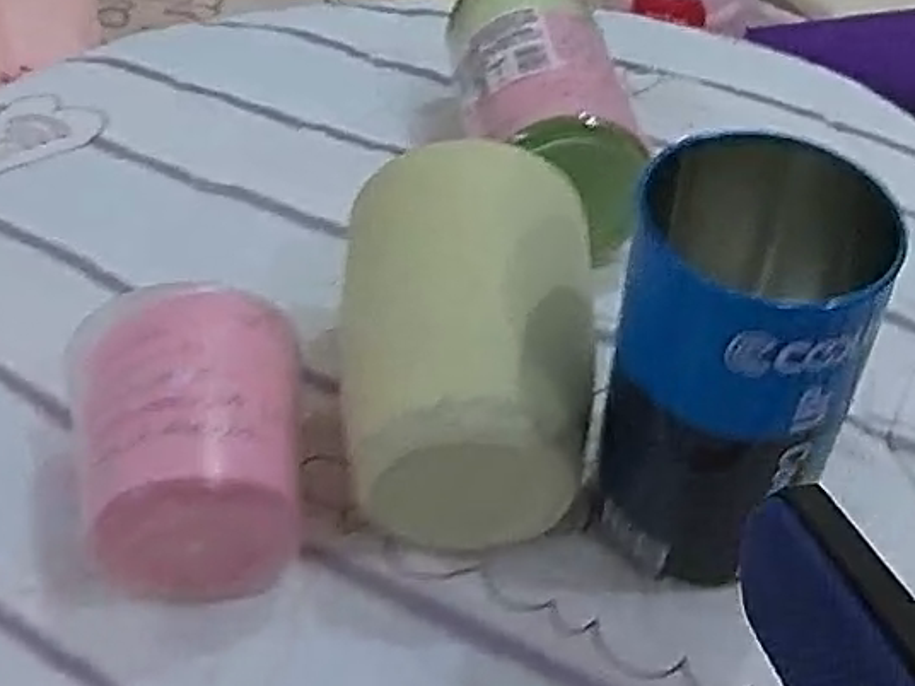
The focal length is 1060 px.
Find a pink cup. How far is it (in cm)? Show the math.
Pixel: (178, 376)
Edge pixels: (184, 287), (184, 599)
Size in the image = 599 - 287 = 312 px
Physical size ~ 8.6 cm
Depth = focal length * physical size / size in the image = 1060 * 8.6 / 312 = 29.2 cm
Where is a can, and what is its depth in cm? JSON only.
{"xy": [767, 251], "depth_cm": 25.4}
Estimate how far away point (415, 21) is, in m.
0.563
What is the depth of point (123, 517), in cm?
25.0
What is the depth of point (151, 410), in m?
0.262
